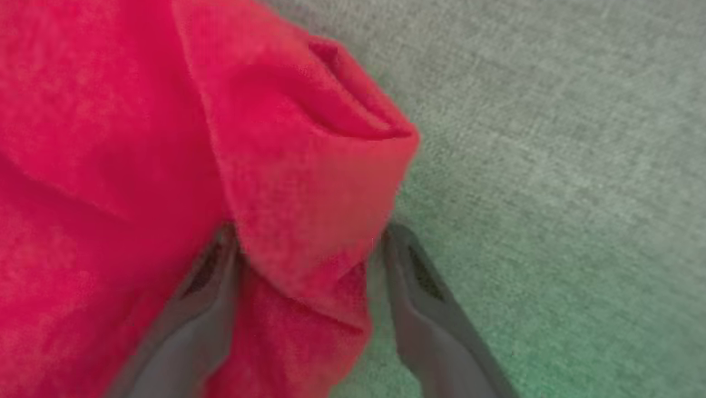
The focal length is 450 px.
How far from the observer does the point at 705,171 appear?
85mm

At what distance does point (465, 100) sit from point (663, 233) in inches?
1.69

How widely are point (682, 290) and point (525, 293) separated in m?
0.028

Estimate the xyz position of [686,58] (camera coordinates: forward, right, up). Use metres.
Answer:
(0.083, 0.060, 0.025)

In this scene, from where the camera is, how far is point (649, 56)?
83mm

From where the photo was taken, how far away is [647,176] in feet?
0.281

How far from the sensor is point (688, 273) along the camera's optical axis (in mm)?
87

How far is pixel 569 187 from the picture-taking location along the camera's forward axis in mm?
87

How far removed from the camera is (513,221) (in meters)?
0.088

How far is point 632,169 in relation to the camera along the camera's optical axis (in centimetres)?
8.6

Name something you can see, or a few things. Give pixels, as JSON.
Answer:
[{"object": "garment", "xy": [1, 150]}]

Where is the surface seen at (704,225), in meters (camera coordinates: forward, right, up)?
(0.086, 0.063, -0.005)

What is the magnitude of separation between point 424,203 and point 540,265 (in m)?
0.024

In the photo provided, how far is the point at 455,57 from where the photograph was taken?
0.085 metres
